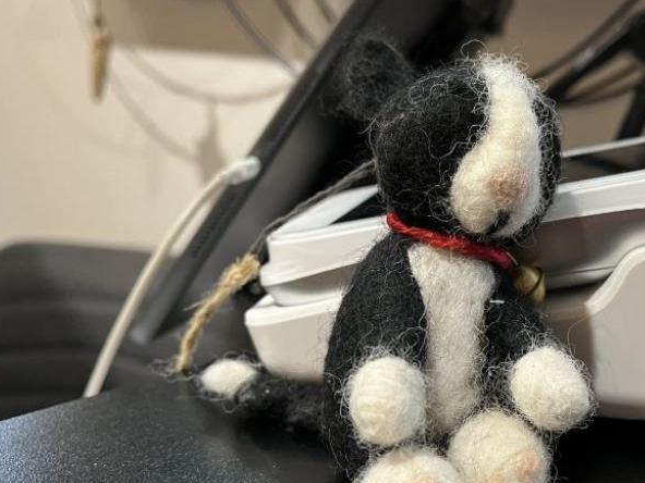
### To pick up the white cable at (154, 264), how wide is it across? Tell me briefly.
The white cable at (154, 264): about 0.003 metres.

### Does the black and white cat plush at (439, 317) or the beige twine string at (254, 265) sit farther from the camera? Tell me briefly.
That would be the beige twine string.

### Estimate, in the real 3D scene, the distance from the beige twine string at (254, 265) to the black and white cat plush at (439, 317). Tell me briefly.
My estimate is 0.064 metres.

